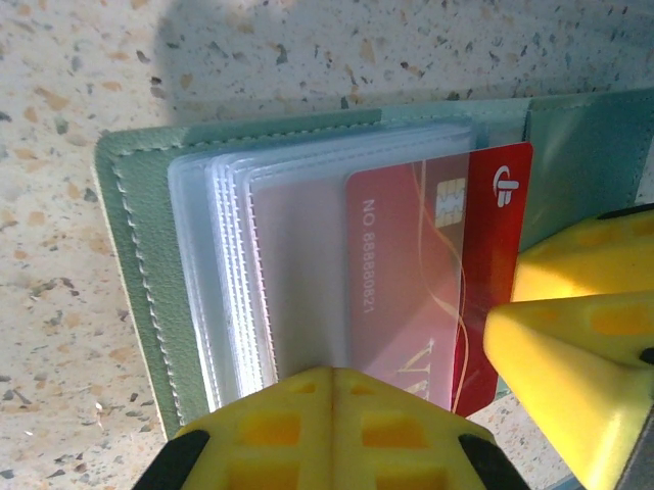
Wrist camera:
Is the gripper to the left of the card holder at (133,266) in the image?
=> no
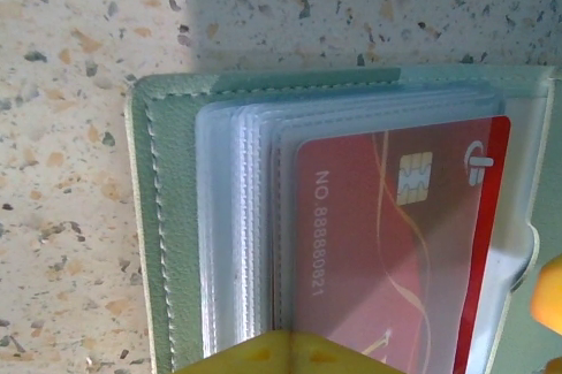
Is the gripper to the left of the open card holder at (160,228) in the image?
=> no
